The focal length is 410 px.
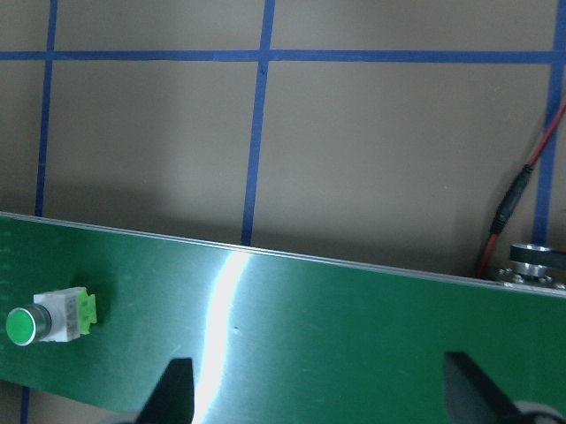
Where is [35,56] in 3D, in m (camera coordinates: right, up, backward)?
(-0.274, 0.170, -0.445)

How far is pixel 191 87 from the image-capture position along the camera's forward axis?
1.302ft

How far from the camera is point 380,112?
13.86 inches

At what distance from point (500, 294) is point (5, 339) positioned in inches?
16.32

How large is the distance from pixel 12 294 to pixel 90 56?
0.816 feet

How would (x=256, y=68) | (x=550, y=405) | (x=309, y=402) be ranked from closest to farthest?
(x=550, y=405) → (x=309, y=402) → (x=256, y=68)

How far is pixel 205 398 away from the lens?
328 mm

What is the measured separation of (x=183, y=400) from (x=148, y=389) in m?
0.24

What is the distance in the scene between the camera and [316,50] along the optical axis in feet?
1.20

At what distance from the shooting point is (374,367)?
292mm

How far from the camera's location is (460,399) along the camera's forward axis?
13.2 centimetres

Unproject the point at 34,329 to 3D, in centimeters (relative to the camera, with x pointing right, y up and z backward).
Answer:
(-19.3, -9.0, -31.1)

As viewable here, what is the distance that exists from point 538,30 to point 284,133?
0.722 ft

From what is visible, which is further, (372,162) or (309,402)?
(372,162)

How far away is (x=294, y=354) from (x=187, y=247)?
117 millimetres

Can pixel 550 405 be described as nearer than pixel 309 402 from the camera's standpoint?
Yes

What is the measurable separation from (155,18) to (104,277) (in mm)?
258

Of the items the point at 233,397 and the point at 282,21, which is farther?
the point at 282,21

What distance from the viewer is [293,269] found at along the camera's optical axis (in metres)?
0.31

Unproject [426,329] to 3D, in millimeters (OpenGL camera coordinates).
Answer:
(96, -82, -282)

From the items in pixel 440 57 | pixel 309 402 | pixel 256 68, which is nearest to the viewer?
pixel 309 402

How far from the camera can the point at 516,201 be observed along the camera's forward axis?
319mm

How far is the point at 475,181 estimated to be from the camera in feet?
1.09
